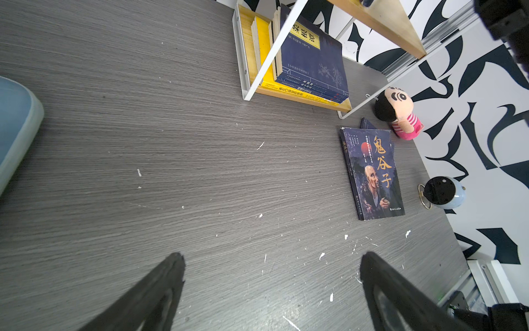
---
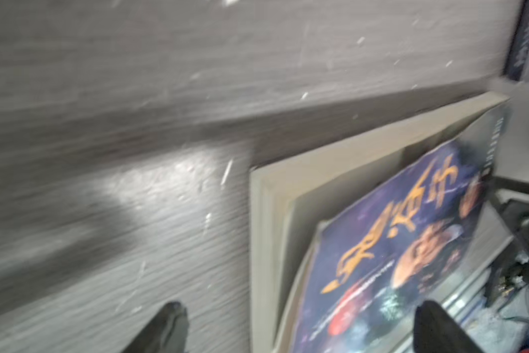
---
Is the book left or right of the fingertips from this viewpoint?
right

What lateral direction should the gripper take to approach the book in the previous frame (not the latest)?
right

